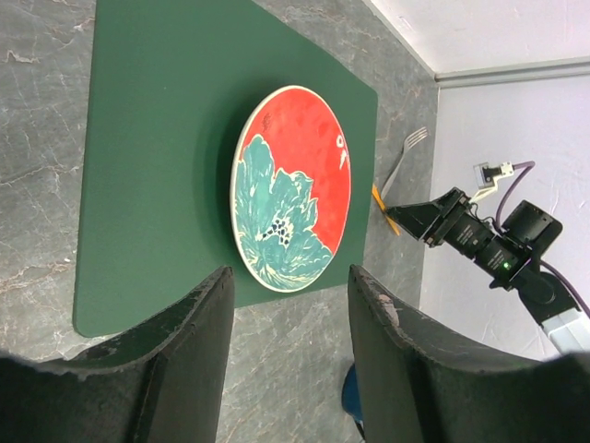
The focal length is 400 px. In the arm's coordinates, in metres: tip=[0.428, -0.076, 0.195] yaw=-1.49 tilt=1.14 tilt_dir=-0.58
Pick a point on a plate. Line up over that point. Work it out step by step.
Plate: pixel (292, 163)
Where the gripper would land: (63, 238)
Offset right in the image ≈ 0.236 m
Offset up in the image ≈ 0.058 m
Image right, in the arm's axes = (cos(yaw), sin(yaw)) = (cos(-1.49), sin(-1.49)) = (0.081, -0.997)
Image up, in the arm's axes = (-sin(yaw), cos(yaw)) = (0.997, 0.081)
Move = offset right × image right + offset up × image up = 0.236 × (0.081, -0.997) + 0.058 × (0.997, 0.081) = (0.077, -0.231) m
Target = tip + move = (0.428, -0.076) + (0.077, -0.231) = (0.505, -0.307) m
Length of the move = √(0.077² + (-0.231)²) = 0.243 m
Lined up already (within 0.02 m)? 0.243 ≥ 0.02, so no
